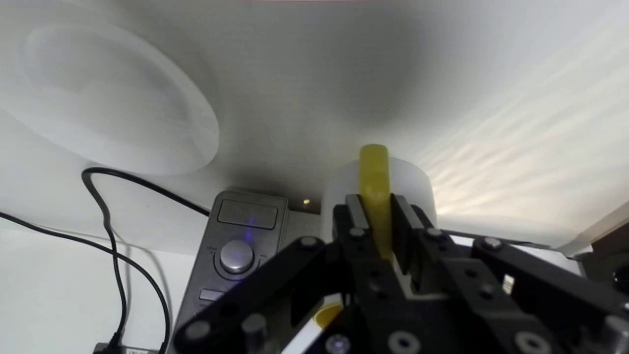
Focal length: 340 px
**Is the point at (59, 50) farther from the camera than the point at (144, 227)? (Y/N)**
N

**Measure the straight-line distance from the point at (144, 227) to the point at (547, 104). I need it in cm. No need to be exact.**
about 54 centimeters

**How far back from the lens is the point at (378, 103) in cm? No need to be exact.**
about 25 centimeters

